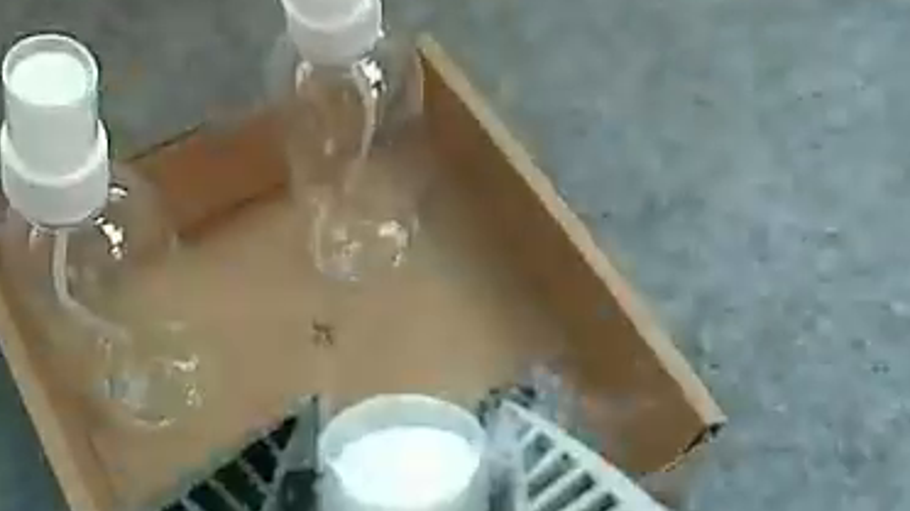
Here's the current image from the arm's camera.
A box must be placed so both the bottle @ (343,79) and the white cap @ (55,167) are to its right in the image. Which one should it sit just beside, the white cap @ (55,167) or the bottle @ (343,79)?
Answer:
the white cap
Someone sees this photo reflected in a mirror. Which half, left or right, should they look at to find the white cap @ (55,167)?
Answer:
right
Treated as a south-up map, would the white cap @ (55,167) lie to the north of the bottle @ (343,79)?
Answer:
yes
